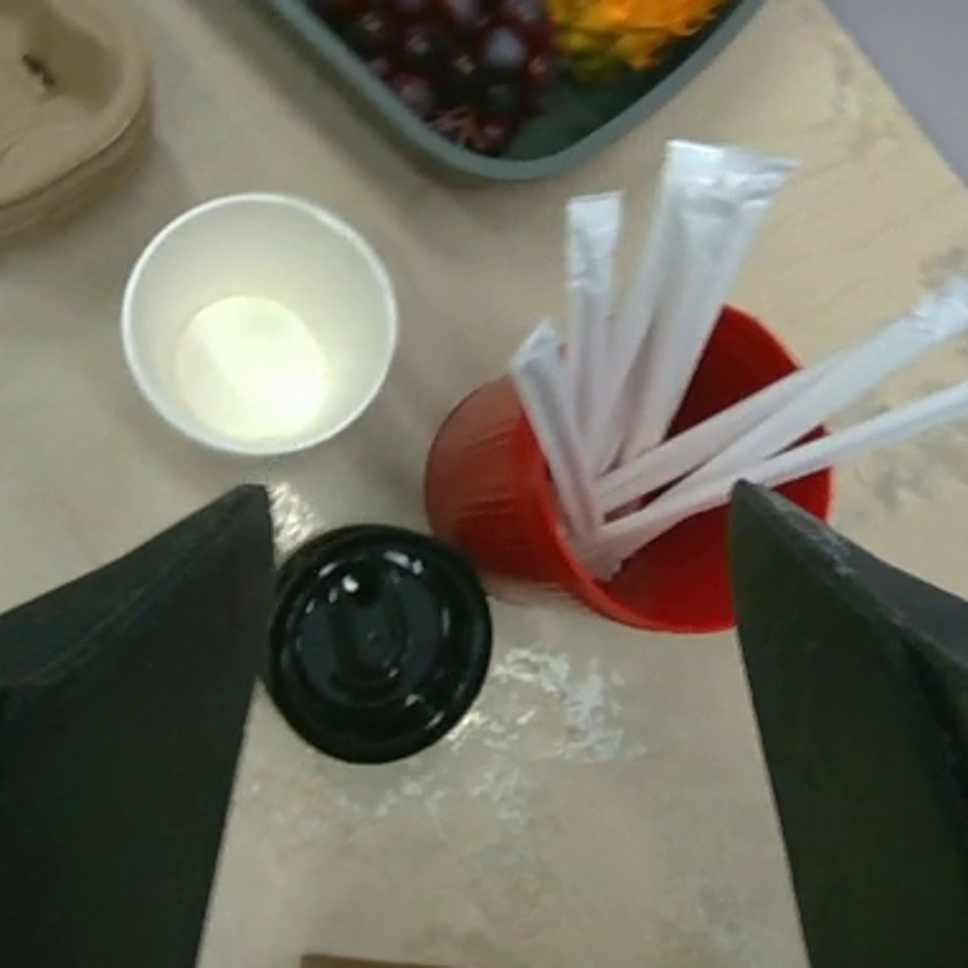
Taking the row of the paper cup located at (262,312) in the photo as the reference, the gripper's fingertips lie below it.
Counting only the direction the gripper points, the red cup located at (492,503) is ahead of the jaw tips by 10.9 centimeters.
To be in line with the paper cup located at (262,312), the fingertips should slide 10.1 centimeters left.
